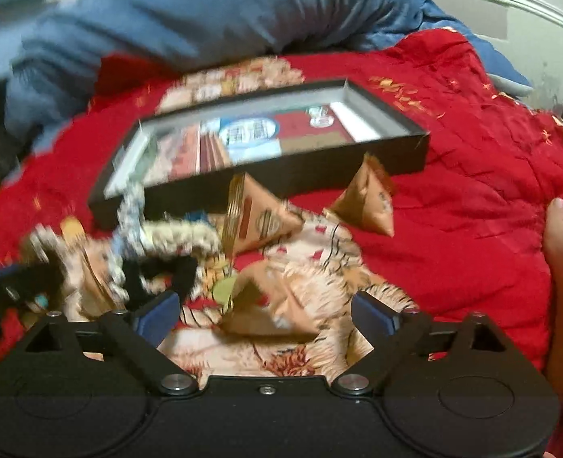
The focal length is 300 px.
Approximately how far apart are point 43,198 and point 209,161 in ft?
0.808

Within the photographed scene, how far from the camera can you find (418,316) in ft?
0.289

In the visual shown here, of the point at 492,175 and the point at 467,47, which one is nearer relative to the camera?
the point at 492,175

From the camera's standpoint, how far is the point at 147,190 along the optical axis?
234mm

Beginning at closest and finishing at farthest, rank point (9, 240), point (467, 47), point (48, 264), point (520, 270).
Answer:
1. point (48, 264)
2. point (520, 270)
3. point (9, 240)
4. point (467, 47)

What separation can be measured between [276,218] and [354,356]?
112mm

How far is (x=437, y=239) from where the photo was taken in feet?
0.700

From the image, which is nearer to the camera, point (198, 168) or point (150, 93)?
point (198, 168)

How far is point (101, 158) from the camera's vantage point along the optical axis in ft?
1.235

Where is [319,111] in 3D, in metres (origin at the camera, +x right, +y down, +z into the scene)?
(0.055, -0.165, 0.401)

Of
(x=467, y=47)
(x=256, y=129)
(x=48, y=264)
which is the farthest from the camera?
(x=467, y=47)

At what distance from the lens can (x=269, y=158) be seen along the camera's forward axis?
239mm

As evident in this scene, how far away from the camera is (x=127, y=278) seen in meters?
0.167

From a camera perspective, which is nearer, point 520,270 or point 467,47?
point 520,270

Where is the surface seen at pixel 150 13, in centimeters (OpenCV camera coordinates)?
(-30.8, -51.8, 53.6)

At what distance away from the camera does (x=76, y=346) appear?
6.4 centimetres

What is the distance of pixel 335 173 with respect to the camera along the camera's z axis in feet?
0.854

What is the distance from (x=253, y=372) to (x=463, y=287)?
5.74 inches

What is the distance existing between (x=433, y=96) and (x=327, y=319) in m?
0.456

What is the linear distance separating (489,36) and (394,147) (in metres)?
1.279

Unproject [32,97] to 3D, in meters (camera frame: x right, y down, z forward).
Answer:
(-0.613, -0.323, 0.498)

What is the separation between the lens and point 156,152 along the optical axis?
0.365 metres

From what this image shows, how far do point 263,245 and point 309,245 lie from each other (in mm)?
35
